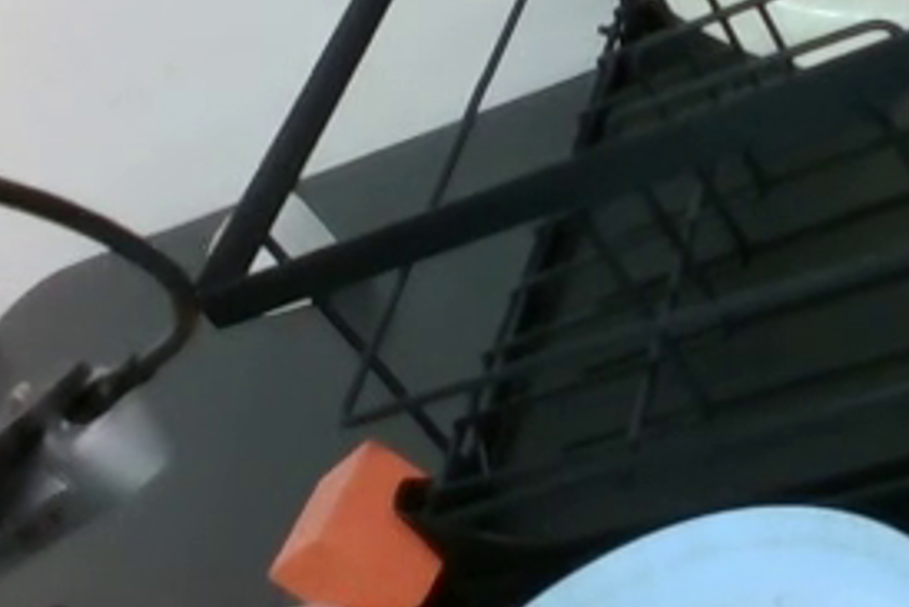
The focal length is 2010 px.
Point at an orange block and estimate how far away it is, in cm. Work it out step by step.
Location: (349, 558)
Edges: (336, 606), (414, 466)
Size in pixels = √((414 - 336)² + (606 - 466)²) = 160 px
Physical size ≈ 4.5 cm
Depth = focal length · physical size / size in pixels = 2010 · 4.5 / 160 = 56.5 cm
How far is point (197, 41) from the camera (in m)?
0.87
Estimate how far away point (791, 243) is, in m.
0.61
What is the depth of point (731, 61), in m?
0.70
